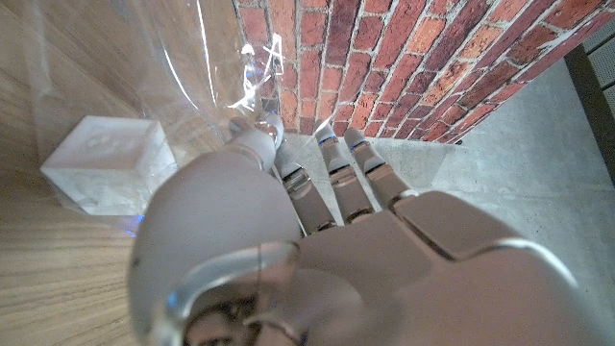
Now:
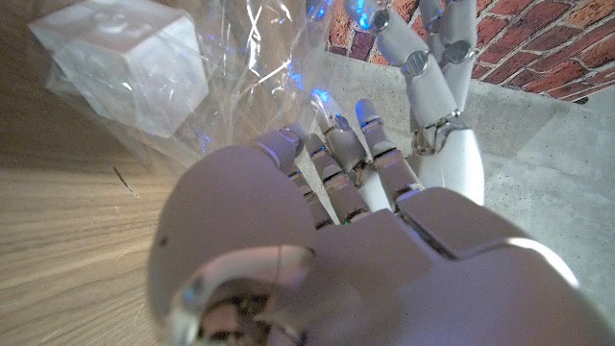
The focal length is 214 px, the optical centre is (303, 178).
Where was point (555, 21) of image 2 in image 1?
[417, 104]
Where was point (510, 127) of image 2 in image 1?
[422, 166]
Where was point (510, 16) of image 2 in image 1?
[392, 103]
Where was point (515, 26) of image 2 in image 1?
[397, 107]
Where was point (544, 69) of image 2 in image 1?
[426, 127]
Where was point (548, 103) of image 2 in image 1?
[440, 146]
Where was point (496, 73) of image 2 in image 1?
[400, 132]
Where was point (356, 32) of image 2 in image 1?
[300, 118]
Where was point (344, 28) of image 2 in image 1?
[292, 117]
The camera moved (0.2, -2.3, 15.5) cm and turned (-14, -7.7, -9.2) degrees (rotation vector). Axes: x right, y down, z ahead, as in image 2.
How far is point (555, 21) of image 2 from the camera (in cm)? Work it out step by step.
In image 1: (417, 104)
Lens distortion: small, but non-square pixels can throw off triangulation
Depth ≈ 45.1 cm
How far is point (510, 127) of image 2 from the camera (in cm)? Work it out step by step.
In image 1: (422, 166)
Lens distortion: small
With the camera's turn undone = (422, 166) rotated by (14, 7.7, 9.2) degrees = (473, 133)
Disparity in x = 473 - 510 = -37 px
Pixels from centre = 473 - 303 = 170 px
Depth = (focal length · move right - pixels from centre · move ahead) / disparity = (214 · 0.2 - 170 · 15.5) / (-37) = (42.8 - 2635) / (-37) = -2592.2 / (-37) = 70.1 cm
